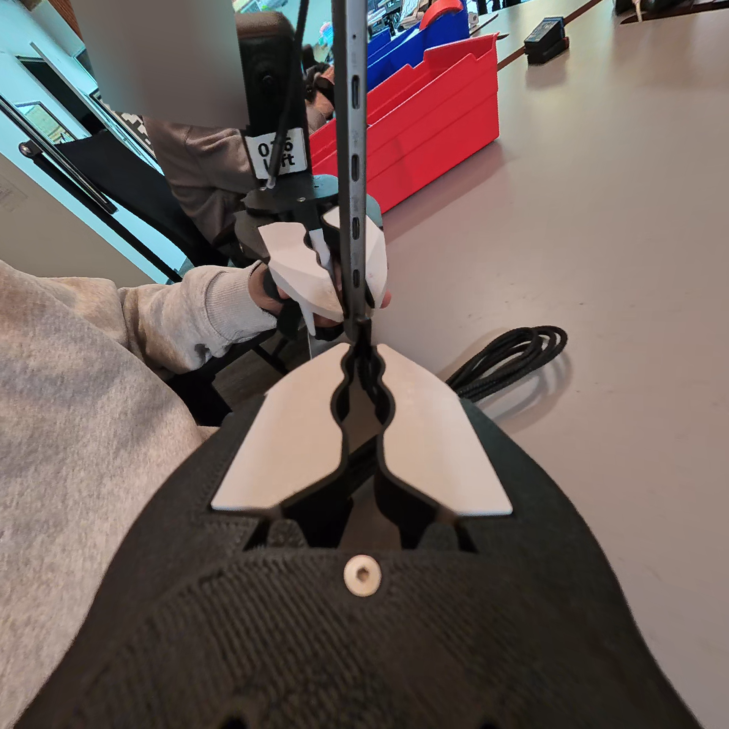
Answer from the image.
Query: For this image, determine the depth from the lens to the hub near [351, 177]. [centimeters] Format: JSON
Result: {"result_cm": 11.0}
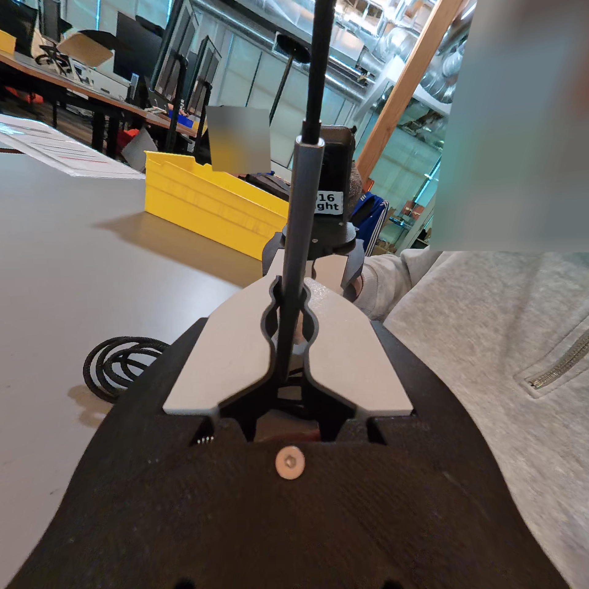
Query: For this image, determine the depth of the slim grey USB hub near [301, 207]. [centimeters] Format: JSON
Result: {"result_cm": 9.1}
